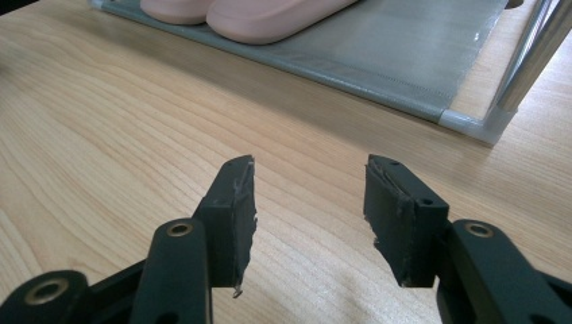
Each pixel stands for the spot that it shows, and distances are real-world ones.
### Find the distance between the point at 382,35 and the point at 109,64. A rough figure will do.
0.27m

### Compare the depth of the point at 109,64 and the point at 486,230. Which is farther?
the point at 109,64

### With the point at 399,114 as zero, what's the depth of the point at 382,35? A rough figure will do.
0.06m

